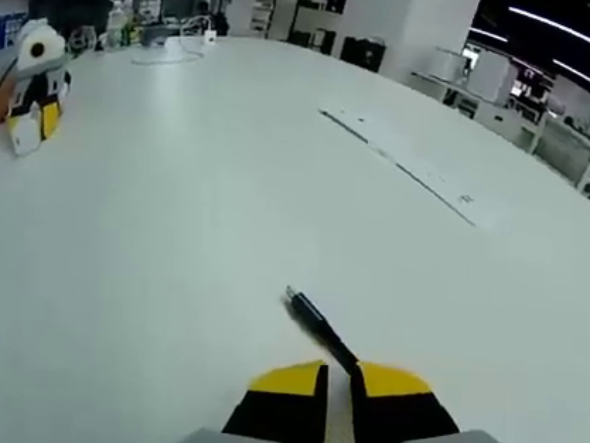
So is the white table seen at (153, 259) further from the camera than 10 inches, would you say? No.
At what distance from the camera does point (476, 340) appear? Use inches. 5.5 inches.
